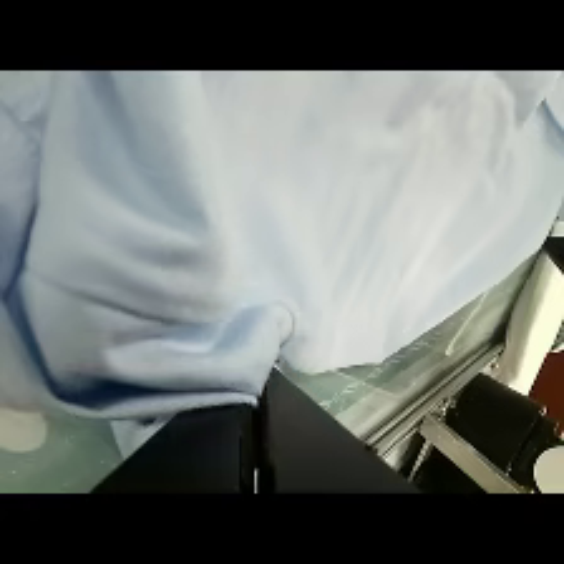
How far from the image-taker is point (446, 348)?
1.876 feet

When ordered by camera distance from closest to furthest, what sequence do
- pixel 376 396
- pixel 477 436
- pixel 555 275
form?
pixel 376 396
pixel 477 436
pixel 555 275

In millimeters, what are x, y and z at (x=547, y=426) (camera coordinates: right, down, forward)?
(270, 128, 574)

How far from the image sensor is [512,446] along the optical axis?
55.8 centimetres

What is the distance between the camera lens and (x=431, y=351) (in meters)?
0.533

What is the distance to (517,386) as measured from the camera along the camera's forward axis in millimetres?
763

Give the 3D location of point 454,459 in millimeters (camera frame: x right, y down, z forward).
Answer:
(178, 156, 563)

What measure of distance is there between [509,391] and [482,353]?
75 mm

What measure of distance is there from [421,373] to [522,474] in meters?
0.137

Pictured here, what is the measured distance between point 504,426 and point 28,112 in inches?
21.81

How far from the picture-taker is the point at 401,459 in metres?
0.577

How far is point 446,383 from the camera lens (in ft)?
1.952

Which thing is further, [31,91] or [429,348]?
[429,348]

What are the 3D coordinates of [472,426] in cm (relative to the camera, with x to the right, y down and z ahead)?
(20.2, 13.1, 58.4)

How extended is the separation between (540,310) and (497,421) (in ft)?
0.653

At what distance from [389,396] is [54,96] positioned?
40.1 cm

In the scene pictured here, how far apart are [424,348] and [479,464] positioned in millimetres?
132

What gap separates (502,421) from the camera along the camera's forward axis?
0.583 meters

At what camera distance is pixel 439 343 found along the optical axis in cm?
54.3

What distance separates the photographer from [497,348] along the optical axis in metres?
0.716

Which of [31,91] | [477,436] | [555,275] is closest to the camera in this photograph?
[31,91]

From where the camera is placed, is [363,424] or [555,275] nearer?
[363,424]

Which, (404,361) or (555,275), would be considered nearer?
(404,361)
